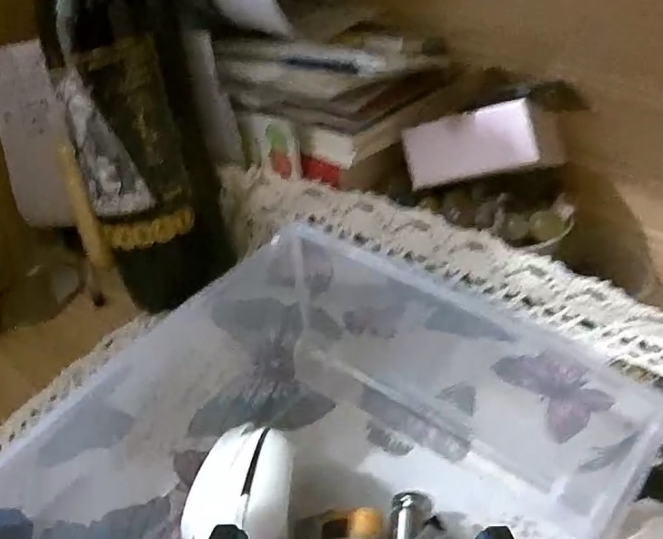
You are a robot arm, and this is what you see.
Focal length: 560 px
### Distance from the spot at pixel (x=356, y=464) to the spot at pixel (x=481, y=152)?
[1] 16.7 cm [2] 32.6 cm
[1] 16.7 cm

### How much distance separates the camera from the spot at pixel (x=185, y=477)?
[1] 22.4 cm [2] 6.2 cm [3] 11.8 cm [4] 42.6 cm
[1] 22.4 cm

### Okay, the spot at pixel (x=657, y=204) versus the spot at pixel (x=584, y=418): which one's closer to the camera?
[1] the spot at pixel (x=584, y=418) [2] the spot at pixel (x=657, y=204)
[1] the spot at pixel (x=584, y=418)

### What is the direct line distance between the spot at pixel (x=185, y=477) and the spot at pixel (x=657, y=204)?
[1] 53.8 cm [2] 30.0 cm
[2] 30.0 cm

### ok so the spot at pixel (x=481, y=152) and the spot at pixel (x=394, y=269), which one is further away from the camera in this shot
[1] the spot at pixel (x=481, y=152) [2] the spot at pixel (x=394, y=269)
[1] the spot at pixel (x=481, y=152)

